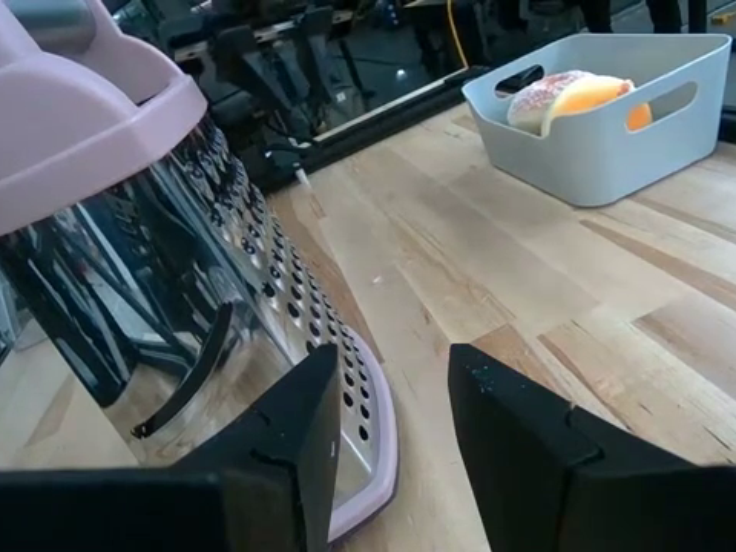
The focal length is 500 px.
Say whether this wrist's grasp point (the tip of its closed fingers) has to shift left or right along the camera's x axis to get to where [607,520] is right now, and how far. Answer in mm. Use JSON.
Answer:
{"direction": "right", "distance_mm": 17}

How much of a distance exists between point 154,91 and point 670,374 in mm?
279

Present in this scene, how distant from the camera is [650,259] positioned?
324 millimetres

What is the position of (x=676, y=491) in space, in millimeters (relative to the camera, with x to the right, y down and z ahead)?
(26, 18, 43)

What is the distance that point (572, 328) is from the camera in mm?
297

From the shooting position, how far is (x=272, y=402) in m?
0.076

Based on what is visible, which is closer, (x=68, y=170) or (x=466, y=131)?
(x=68, y=170)

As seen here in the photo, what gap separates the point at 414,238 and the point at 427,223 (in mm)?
27

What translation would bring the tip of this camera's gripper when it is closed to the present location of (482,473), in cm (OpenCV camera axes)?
(1.2, 1.5, -2.3)

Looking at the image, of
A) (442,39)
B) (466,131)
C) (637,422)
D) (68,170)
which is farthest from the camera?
(442,39)

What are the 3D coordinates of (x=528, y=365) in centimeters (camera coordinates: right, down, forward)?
(9.1, 5.1, 28.5)

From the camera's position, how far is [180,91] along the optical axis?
0.591 feet

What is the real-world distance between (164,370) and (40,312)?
4.8 centimetres

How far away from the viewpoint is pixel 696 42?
392 millimetres

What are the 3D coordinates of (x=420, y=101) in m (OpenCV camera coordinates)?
(0.082, -0.270, 0.775)

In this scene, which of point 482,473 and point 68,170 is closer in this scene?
point 482,473

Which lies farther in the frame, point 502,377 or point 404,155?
point 404,155

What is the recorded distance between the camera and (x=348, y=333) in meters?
0.286

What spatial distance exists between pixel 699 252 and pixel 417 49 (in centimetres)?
354.2

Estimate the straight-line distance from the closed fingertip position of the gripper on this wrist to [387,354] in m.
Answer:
0.228

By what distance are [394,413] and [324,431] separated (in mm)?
220

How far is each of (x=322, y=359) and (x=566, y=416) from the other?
44mm

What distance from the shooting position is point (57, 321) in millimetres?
177

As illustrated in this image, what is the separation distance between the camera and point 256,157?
0.698 metres

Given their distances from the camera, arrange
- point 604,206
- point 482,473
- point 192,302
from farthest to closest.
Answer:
point 604,206 → point 192,302 → point 482,473

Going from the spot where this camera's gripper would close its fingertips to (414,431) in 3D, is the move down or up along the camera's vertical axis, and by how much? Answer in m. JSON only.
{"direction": "down", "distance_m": 0.067}

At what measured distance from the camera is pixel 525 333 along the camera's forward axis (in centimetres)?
30.8
